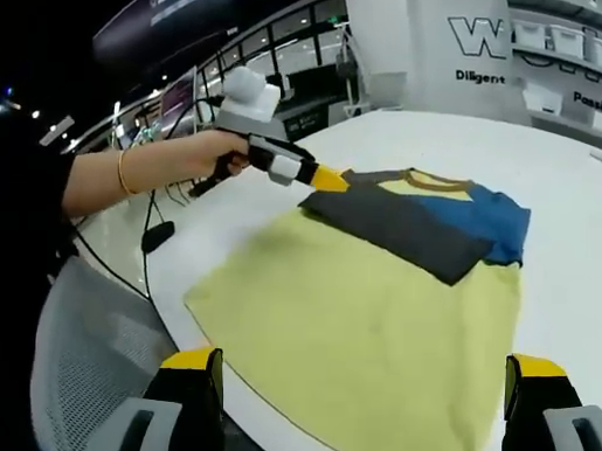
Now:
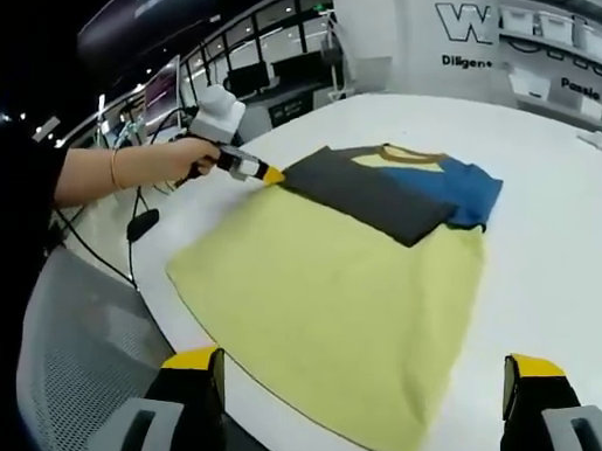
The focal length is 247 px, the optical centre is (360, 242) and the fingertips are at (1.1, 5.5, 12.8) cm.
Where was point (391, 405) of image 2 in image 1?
[437, 445]
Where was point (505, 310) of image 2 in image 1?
[538, 346]
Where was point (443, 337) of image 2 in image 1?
[488, 379]
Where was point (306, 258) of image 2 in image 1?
[339, 292]
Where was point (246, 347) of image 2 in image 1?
[276, 385]
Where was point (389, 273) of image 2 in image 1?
[431, 314]
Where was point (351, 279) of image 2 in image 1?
[388, 316]
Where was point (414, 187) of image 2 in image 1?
[446, 218]
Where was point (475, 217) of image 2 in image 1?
[511, 253]
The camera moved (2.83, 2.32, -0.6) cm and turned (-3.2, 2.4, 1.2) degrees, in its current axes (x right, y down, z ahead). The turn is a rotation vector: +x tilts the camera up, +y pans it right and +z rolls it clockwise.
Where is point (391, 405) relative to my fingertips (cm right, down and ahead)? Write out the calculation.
Same point in image 1: (437, 445)
Lens distortion: too large to triangulate
Estimated depth: about 14.5 cm
Right of the camera: about 2.2 cm
Down from the camera: about 11.5 cm
Offset = (right, down, depth) - fingertips = (2.2, 11.5, 14.5) - (1.1, 5.5, 12.8) = (1.1, 6.0, 1.7) cm
Between the fingers? no
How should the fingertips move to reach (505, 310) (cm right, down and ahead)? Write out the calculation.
Same point in image 1: (538, 346)
Lens distortion: too large to triangulate
Estimated depth: about 18.6 cm
Right of the camera: about 12.9 cm
Down from the camera: about 6.1 cm
Offset = (right, down, depth) - fingertips = (12.9, 6.1, 18.6) - (1.1, 5.5, 12.8) = (11.8, 0.6, 5.8) cm
Between the fingers? no
